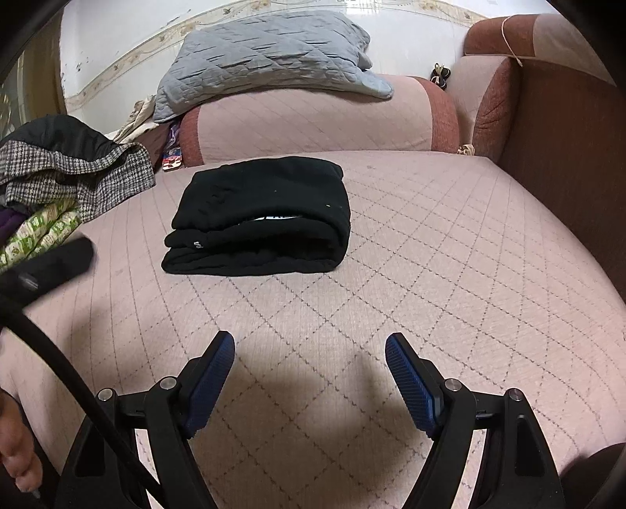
Give an estimate of the distance between the pink backrest bolster near 313,121 and the spot at 185,384. Use a full sentence. -> From the pink backrest bolster near 313,121 to the spot at 185,384 it is 604mm.
Give an estimate of the distance between the spot at 486,260 and the spot at 306,402. Use a full sentence. -> From the spot at 486,260 to the spot at 306,402 it is 225mm.
Give an estimate of the distance between the spot at 429,289 and the spot at 482,226. Use a full sentence. -> From the spot at 429,289 to the spot at 482,226 it is 153mm.
Give an estimate of the distance between the spot at 421,350 and the spot at 409,457. Use a full sentence. -> From the spot at 421,350 to the spot at 409,457 it is 76mm.
